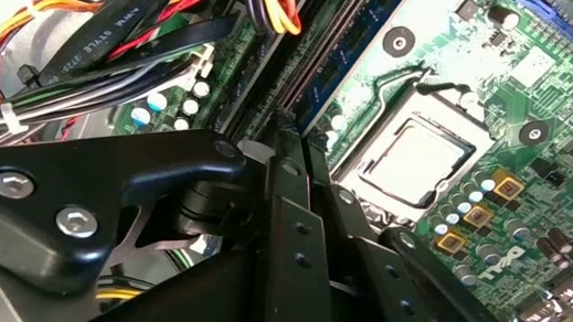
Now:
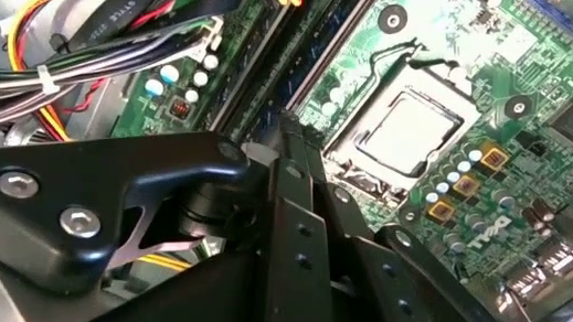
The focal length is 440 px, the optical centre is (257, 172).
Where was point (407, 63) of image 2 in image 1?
[415, 88]
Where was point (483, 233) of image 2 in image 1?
[495, 264]
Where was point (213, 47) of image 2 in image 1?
[204, 74]
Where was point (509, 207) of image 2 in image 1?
[523, 238]
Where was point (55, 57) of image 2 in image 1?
[24, 92]
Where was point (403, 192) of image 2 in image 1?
[410, 223]
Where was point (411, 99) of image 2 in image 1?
[419, 126]
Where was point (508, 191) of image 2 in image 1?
[522, 220]
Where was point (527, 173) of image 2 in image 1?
[542, 202]
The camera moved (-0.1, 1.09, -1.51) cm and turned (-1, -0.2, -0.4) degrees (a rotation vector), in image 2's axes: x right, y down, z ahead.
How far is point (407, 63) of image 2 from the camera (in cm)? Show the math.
Match in image 1: (415, 88)
Lens distortion: small
Without the rotation = (415, 88) rotated by (1, 0.2, 0.4) degrees = (418, 81)
Disparity in y = 81 - 63 = 18 px
Pixels from centre = 81 - 172 = -91 px
Depth = (focal length * move down - pixels from centre * move ahead) / disparity = (440 * 1.09 - (-91) * (-1.51)) / 18 = (479.6 - 137.41) / 18 = 342.19 / 18 = 19.0 cm
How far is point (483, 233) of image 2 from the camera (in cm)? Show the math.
Match in image 1: (495, 264)
Lens distortion: small
Without the rotation = (495, 264) rotated by (1, 0.2, 0.4) degrees = (496, 258)
Disparity in y = 258 - 233 = 25 px
Pixels from centre = 258 - 172 = 86 px
Depth = (focal length * move down - pixels from centre * move ahead) / disparity = (440 * 1.09 - 86 * (-1.51)) / 25 = (479.6 - (-129.86)) / 25 = 609.46 / 25 = 24.4 cm
